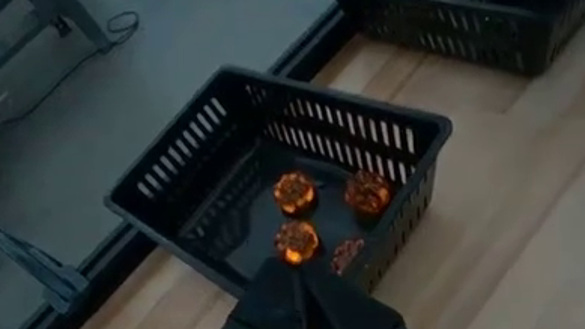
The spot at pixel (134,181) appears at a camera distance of 10.8 inches.
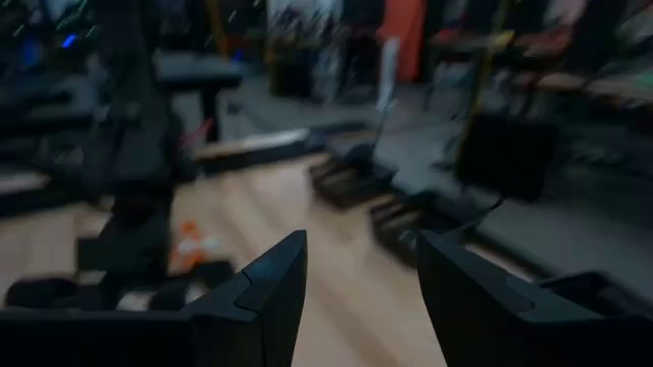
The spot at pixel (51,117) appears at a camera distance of 31.5 inches.
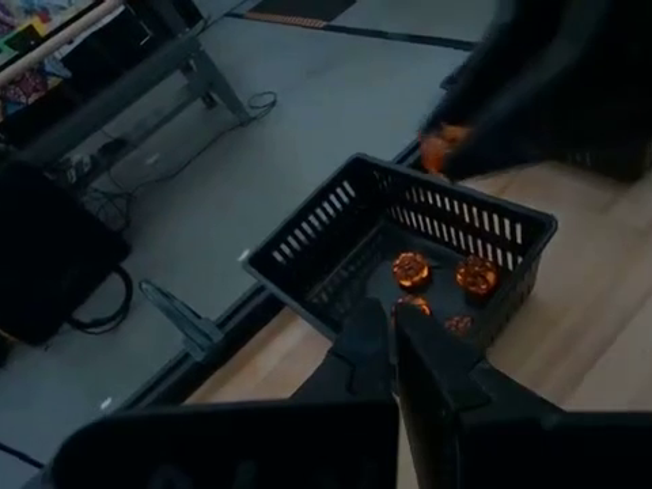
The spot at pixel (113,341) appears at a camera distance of 70.2 inches.
